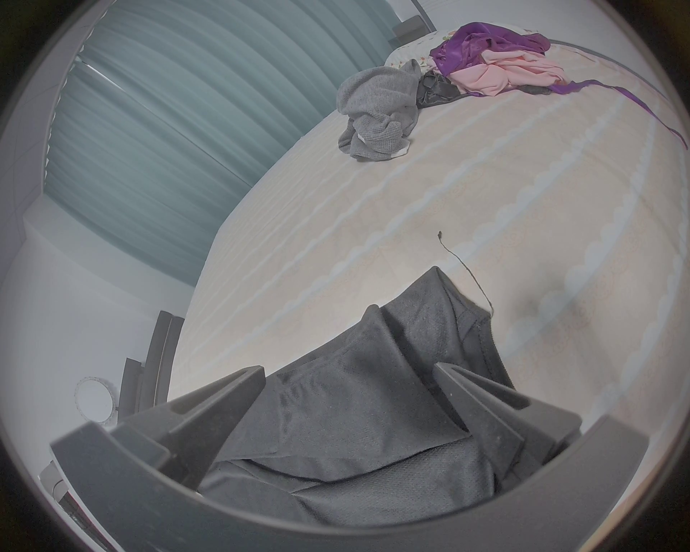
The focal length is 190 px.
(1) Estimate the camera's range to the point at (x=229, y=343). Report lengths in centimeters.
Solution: around 31.3 cm
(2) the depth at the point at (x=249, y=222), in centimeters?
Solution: around 62.0 cm
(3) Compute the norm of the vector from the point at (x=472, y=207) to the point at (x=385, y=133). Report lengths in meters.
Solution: around 0.168 m
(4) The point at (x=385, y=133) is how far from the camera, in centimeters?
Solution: around 22.1 cm
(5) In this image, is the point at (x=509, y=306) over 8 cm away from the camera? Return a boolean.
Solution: true
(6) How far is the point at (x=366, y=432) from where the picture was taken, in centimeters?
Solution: around 10.6 cm
